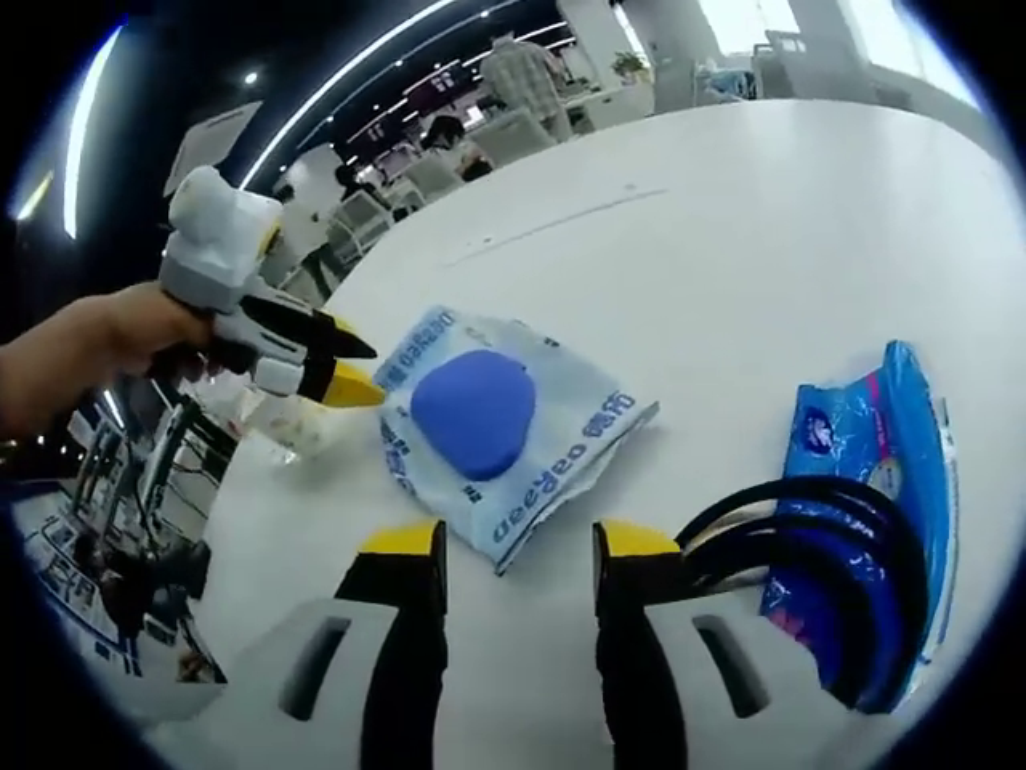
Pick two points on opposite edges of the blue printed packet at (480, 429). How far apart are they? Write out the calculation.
Physical size ≈ 12.1 cm
Edge pixels: (418, 499), (558, 345)
Apparent size = √((558 - 418)² + (499 - 345)²) = 208 px
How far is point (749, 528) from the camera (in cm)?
9.4
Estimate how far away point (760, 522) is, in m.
0.093
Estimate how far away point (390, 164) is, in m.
2.854
